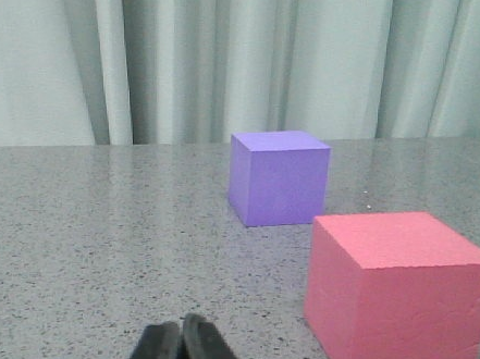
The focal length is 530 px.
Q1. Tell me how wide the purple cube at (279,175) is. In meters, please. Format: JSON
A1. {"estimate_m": 0.081}

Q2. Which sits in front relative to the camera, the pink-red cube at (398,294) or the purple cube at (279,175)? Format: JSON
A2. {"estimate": "pink-red cube"}

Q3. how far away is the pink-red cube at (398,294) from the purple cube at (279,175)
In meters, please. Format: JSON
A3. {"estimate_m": 0.185}

